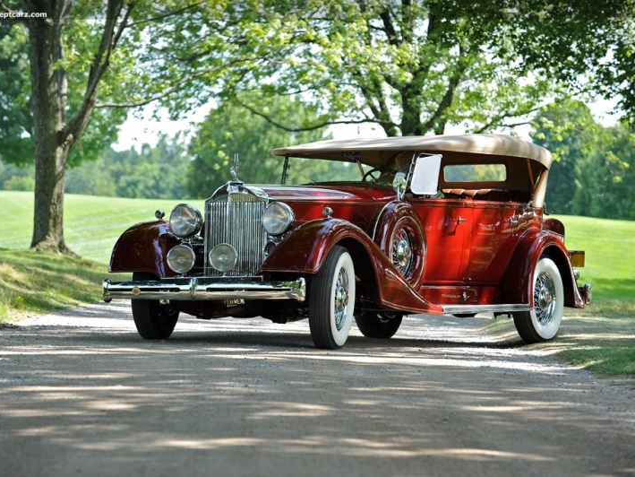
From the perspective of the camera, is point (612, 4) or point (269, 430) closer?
point (269, 430)

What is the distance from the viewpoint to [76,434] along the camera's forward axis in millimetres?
8418

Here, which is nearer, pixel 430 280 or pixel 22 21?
pixel 430 280

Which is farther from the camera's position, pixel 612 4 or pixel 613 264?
pixel 613 264

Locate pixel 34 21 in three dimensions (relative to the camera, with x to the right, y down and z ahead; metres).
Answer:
(-6.31, -4.84, 38.59)

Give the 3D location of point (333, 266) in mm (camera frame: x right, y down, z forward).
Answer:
(142, 249, 15251)

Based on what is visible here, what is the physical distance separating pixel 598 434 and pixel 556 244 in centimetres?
1058

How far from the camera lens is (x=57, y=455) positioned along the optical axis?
7.69m

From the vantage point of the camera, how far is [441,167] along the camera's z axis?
66.9 feet

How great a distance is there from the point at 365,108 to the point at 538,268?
31821mm

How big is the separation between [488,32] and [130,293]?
16139 mm

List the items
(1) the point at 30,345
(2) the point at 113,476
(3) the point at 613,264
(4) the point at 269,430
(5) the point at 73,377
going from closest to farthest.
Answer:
1. (2) the point at 113,476
2. (4) the point at 269,430
3. (5) the point at 73,377
4. (1) the point at 30,345
5. (3) the point at 613,264

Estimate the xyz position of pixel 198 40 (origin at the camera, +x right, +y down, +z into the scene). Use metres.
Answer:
(-3.23, -5.36, 47.01)

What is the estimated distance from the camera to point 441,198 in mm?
18283

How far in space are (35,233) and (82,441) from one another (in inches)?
1274

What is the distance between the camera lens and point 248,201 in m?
16.5

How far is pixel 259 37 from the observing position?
39.2m

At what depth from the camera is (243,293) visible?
49.3 ft

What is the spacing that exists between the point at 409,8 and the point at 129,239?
31.4 meters

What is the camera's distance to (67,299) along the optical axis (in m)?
27.2

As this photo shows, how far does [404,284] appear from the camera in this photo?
1665cm

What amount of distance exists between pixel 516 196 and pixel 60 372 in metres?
9.82

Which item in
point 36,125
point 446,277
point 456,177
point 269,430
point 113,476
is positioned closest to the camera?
point 113,476
